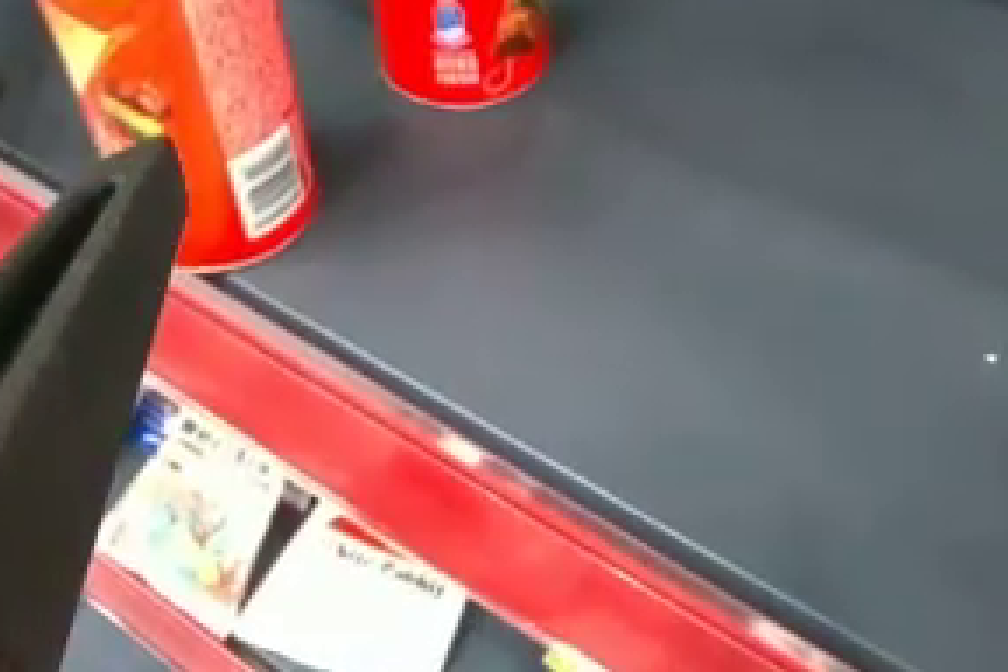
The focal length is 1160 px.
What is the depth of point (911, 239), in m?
0.38
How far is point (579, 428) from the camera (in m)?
0.32
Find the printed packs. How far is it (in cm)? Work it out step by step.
Position in the image: (292, 586)
Endpoints: (275, 568), (443, 669)
Apparent size = √((443 − 275)² + (669 − 568)²) = 196 px
Actual size ≈ 12.5 cm
Depth = focal length × actual size ÷ apparent size = 1160 × 12.5 ÷ 196 = 74.0 cm
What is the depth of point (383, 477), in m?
0.34
